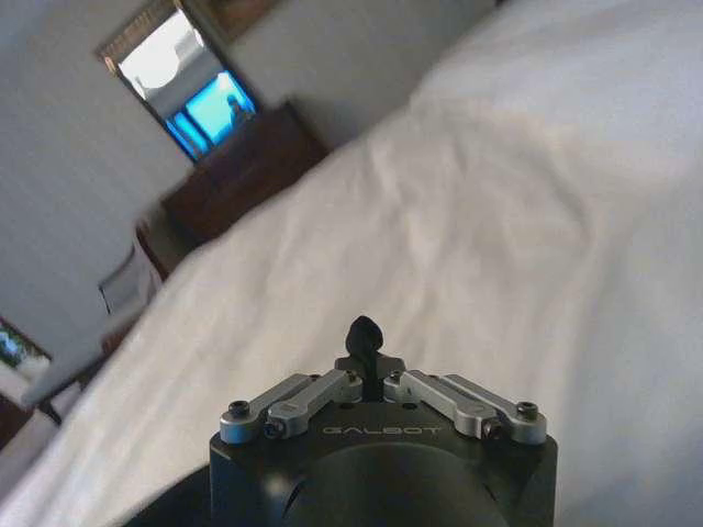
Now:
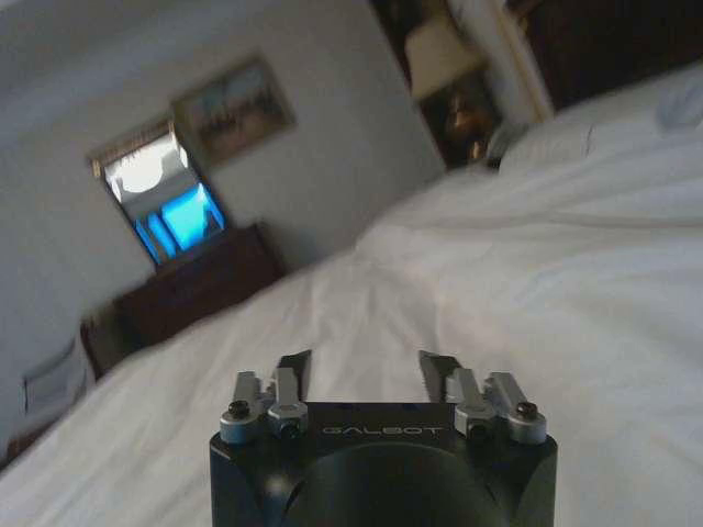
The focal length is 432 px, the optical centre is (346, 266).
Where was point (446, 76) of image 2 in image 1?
out of view
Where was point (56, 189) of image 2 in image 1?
[76, 93]
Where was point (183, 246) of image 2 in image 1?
[214, 139]
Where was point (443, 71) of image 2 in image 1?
out of view
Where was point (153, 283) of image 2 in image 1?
[194, 181]
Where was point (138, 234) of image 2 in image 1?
[170, 131]
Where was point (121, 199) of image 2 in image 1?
[145, 96]
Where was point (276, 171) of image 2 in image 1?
[301, 38]
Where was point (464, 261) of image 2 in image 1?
[608, 70]
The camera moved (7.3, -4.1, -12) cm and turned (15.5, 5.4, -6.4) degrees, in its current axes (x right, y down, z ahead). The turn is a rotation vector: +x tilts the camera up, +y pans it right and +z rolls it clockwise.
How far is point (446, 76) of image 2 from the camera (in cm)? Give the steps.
Same point in image 1: out of view, so can't triangulate
Estimated depth ≈ 206.4 cm
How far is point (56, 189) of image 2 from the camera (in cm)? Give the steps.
Same point in image 1: (76, 93)
Lens distortion: small
Corrected for the turn = (76, 93) rotated by (-15.5, -5.4, 6.4) degrees = (55, 182)
Disparity in y = 182 − 189 = -7 px, too small to triangulate
Estimated depth ≈ 319.7 cm
